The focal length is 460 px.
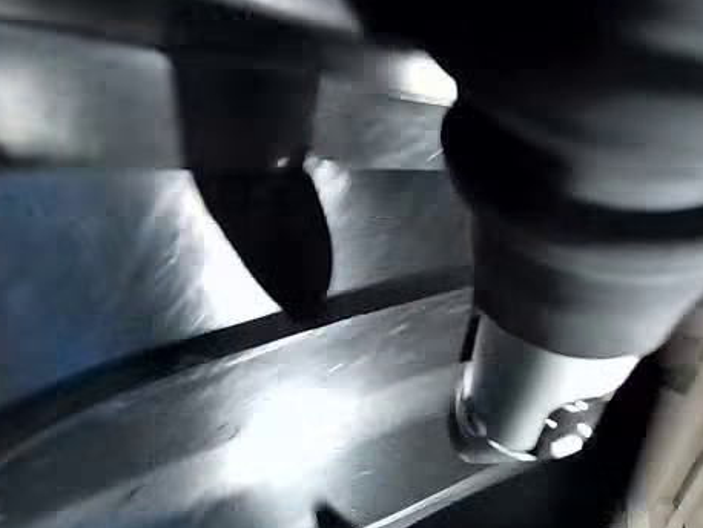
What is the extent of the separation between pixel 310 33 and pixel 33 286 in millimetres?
81

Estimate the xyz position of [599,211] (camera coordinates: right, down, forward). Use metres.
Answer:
(0.032, -0.007, 0.060)

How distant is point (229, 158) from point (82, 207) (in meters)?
0.028

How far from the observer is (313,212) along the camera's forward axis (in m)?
0.114

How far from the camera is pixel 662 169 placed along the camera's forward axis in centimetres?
5.9

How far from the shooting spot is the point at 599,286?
0.241 ft

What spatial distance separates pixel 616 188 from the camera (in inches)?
2.49

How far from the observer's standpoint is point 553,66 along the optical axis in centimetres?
6.9

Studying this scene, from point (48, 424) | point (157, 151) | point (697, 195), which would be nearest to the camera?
point (697, 195)

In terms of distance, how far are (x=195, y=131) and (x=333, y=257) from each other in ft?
0.157

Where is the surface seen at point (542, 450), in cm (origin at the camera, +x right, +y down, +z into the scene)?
(6.4, 6.2, 14.9)

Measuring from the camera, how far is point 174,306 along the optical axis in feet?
0.354

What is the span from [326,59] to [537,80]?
0.045 m

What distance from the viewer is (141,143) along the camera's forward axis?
86 millimetres

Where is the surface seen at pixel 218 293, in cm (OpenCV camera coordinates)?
(-3.1, 0.7, 10.9)

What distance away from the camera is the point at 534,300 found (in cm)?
8.7

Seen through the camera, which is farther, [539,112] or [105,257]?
[105,257]

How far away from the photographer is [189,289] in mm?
105

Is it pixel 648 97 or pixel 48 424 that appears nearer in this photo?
pixel 648 97

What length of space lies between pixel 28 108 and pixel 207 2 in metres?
0.033

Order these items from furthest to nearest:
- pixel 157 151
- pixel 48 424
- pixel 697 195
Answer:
pixel 48 424
pixel 157 151
pixel 697 195

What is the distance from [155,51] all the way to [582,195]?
0.070 meters

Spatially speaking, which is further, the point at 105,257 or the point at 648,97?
the point at 105,257
